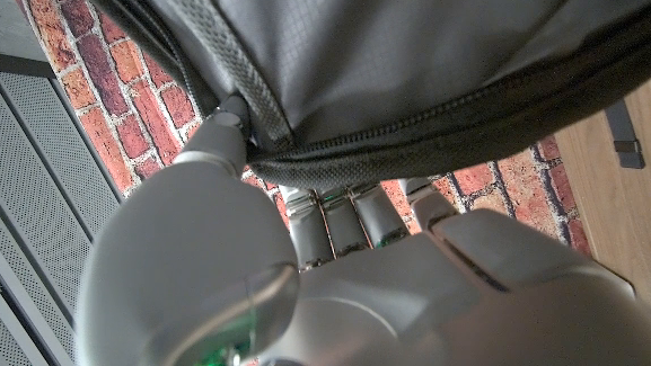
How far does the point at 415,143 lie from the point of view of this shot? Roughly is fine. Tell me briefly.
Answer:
In this image, the depth of the point at 415,143 is roughly 93 millimeters.
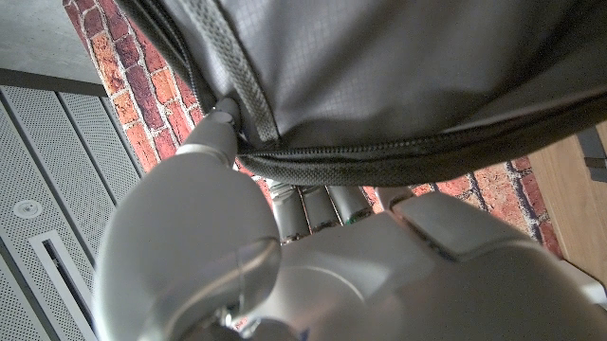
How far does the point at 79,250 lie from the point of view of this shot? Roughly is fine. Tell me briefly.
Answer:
In this image, the depth of the point at 79,250 is roughly 949 millimeters.
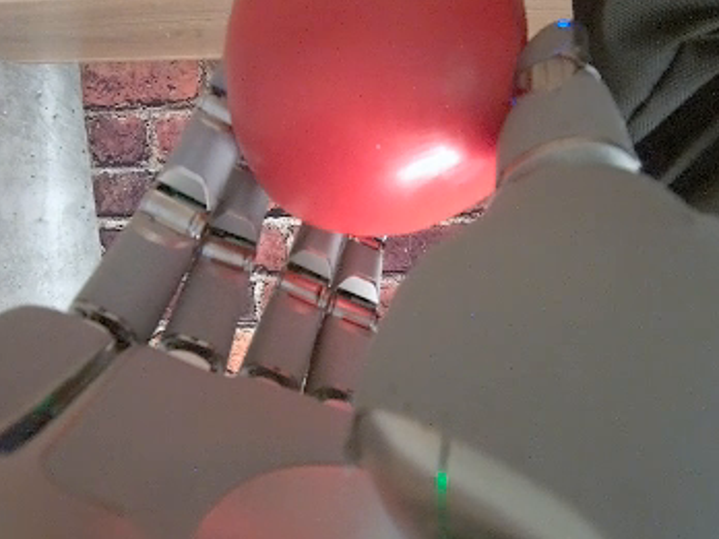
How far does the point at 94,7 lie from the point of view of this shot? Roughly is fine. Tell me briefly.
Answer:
In this image, the depth of the point at 94,7 is roughly 404 millimeters.
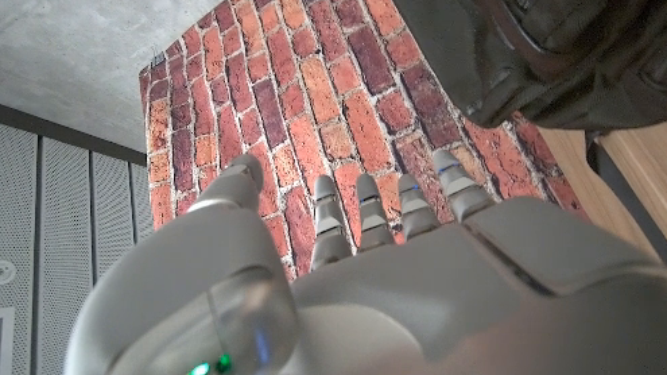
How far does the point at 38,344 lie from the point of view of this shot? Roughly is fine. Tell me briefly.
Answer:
In this image, the depth of the point at 38,344 is roughly 1015 millimeters.
